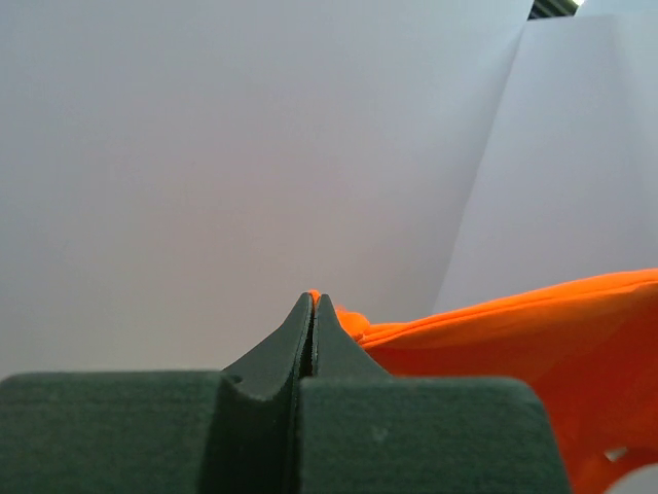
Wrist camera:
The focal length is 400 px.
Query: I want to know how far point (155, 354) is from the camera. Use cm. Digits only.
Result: 70.8
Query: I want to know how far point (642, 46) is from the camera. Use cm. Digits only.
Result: 77.1
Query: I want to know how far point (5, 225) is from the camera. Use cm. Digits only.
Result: 52.2
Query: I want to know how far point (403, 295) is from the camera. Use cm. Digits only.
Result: 102.5
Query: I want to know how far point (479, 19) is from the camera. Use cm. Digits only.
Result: 83.8
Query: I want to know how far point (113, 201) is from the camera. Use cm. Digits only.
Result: 58.0
